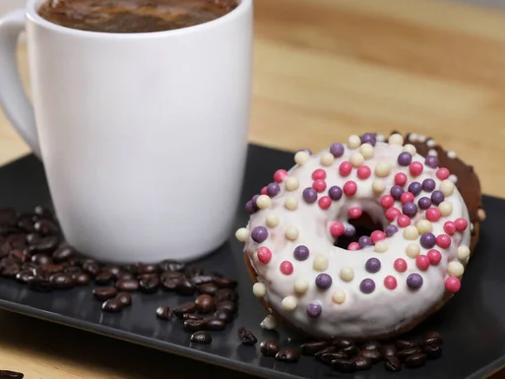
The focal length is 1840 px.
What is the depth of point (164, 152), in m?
0.66
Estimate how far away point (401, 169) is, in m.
0.64
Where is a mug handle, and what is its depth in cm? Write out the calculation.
Location: (11, 77)
Endpoints: (1, 18), (38, 156)
Size in the image = √((38 − 1)² + (156 − 18)²) = 143 px
True size ≈ 5.5 cm
Distance from the camera = focal length × true size ÷ size in the image = 1840 × 5.5 ÷ 143 = 70.8 cm
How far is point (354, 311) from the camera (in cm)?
60.5
